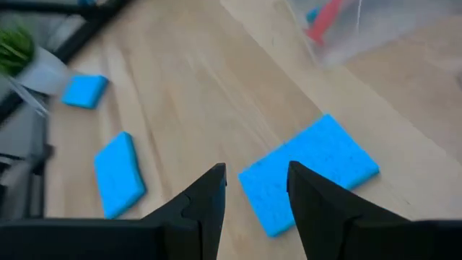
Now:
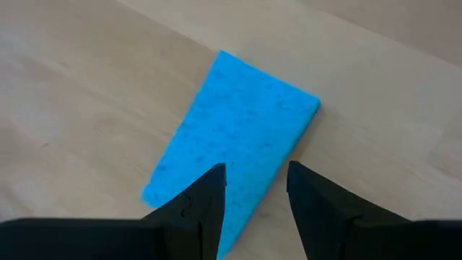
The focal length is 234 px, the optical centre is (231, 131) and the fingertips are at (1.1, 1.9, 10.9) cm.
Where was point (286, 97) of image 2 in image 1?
[355, 155]
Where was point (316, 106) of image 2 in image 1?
[375, 171]
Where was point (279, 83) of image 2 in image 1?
[355, 145]
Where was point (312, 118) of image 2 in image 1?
[368, 176]
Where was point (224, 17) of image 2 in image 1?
[338, 96]
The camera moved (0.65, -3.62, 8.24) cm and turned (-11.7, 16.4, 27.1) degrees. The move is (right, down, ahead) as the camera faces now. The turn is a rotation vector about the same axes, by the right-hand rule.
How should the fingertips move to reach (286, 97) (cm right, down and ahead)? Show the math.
Match in image 1: (355, 155)
Lens distortion: small
Without the rotation = (355, 155) rotated by (11.7, -16.4, -27.1) degrees = (269, 69)
Shift in y = 69 - 97 = -28 px
Pixels from centre = 69 - 131 = -62 px
Depth = (focal length * move down - pixels from centre * move ahead) / shift = (234 * (-3.62) - (-62) * 8.24) / (-28) = (-847.08 - (-510.88)) / (-28) = -336.2 / (-28) = 12.0 cm
Right of the camera = (x - centre x) * depth / focal length = (286 - 231) * 12.0 / 234 = 2.8 cm
Down from the camera = (y - centre y) * depth / focal length = (97 - 131) * 12.0 / 234 = -1.7 cm
From the fingertips = (right, down, depth) - fingertips = (2.8, -1.7, 12.0) - (1.1, 1.9, 10.9) = (1.7, -3.6, 1.1) cm
If I closed now, would that point be between the fingertips? no
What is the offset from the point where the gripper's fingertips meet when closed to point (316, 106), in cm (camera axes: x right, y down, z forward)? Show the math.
Match in image 1: (375, 171)
Lens distortion: small
Without the rotation = (375, 171) rotated by (11.7, -16.4, -27.1) degrees = (289, 75)
Shift in y = 75 - 106 = -31 px
Pixels from centre = 75 - 131 = -56 px
Depth = (focal length * move down - pixels from centre * move ahead) / shift = (234 * (-3.62) - (-56) * 8.24) / (-31) = (-847.08 - (-461.44)) / (-31) = -385.64 / (-31) = 12.4 cm
Right of the camera = (x - centre x) * depth / focal length = (316 - 231) * 12.4 / 234 = 4.5 cm
Down from the camera = (y - centre y) * depth / focal length = (106 - 131) * 12.4 / 234 = -1.3 cm
From the fingertips = (right, down, depth) - fingertips = (4.5, -1.3, 12.4) - (1.1, 1.9, 10.9) = (3.4, -3.2, 1.5) cm
If I closed now, would that point be between the fingertips? no
